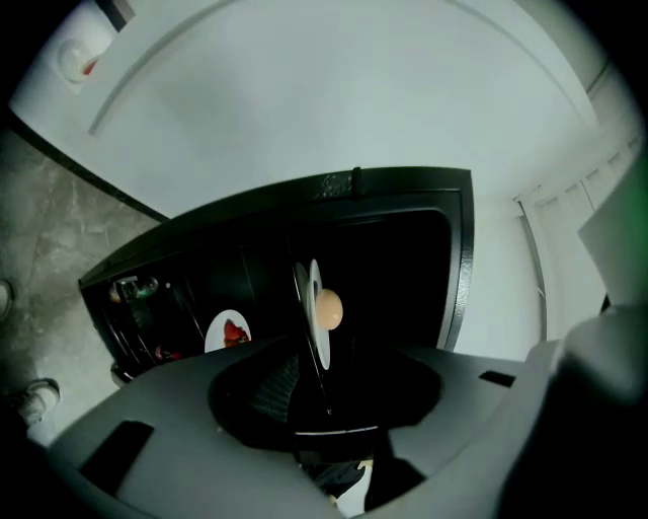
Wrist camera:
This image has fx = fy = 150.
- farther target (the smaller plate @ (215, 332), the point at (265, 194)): smaller plate @ (215, 332)
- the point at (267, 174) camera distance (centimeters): 53.9
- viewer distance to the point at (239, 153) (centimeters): 42.2
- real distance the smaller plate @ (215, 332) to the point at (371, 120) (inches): 27.1
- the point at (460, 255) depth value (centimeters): 11.6
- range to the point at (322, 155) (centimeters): 49.3
